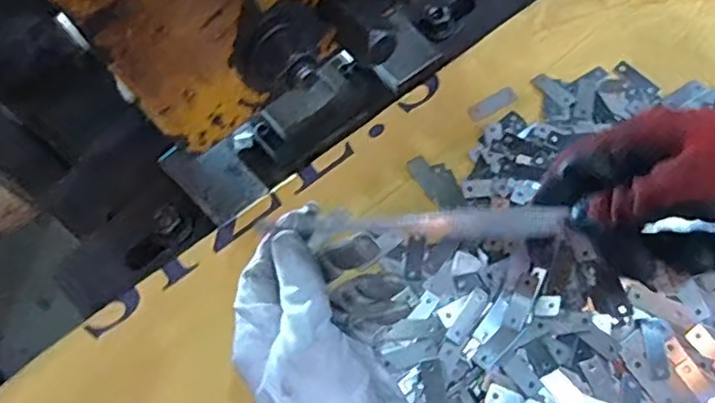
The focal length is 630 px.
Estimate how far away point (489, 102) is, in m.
0.448
